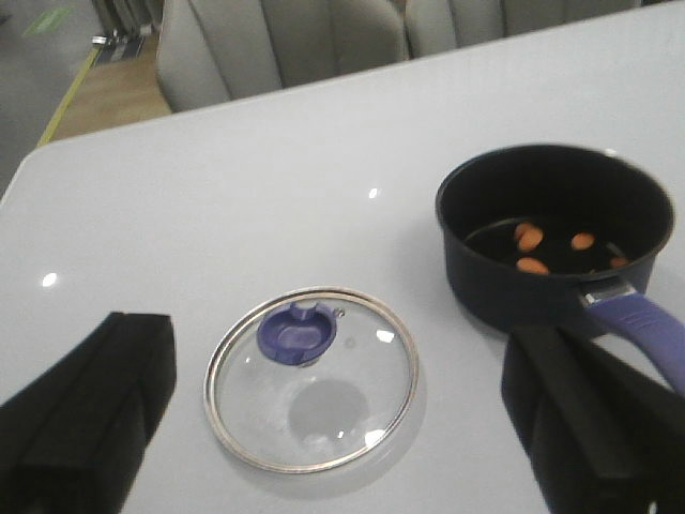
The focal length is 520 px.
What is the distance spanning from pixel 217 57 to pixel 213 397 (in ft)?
2.604

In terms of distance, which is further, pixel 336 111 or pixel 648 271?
pixel 336 111

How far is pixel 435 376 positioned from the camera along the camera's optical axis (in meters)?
0.407

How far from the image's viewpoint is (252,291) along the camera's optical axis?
509 millimetres

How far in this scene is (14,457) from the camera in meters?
0.066

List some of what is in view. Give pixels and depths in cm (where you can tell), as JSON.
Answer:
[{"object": "ham", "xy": [532, 265]}, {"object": "lid", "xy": [311, 377], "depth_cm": 42.4}, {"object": "pot", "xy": [556, 239], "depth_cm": 48.5}]

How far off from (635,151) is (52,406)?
0.634 m

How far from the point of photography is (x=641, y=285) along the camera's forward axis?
37.3 cm

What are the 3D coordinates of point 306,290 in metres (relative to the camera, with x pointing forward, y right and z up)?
(0.484, -0.034, -0.053)

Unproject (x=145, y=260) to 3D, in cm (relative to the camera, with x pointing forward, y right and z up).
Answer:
(57.4, -21.6, -3.0)

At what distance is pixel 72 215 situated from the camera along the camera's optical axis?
66.1 cm

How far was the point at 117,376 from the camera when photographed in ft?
0.271

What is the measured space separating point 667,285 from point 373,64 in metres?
0.762

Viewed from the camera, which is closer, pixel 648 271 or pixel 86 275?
pixel 648 271

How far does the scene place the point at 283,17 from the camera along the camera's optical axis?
106.5 centimetres

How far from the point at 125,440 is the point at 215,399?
1.201ft

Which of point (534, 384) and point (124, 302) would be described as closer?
point (534, 384)

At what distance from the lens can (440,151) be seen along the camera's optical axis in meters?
0.646
